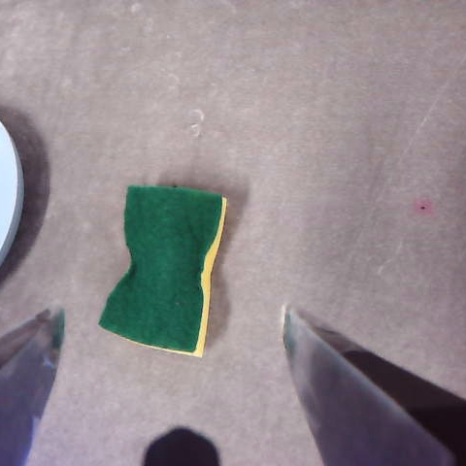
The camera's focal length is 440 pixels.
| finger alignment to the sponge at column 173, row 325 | 0 centimeters left and 7 centimeters down |
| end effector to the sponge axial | 11 centimeters |
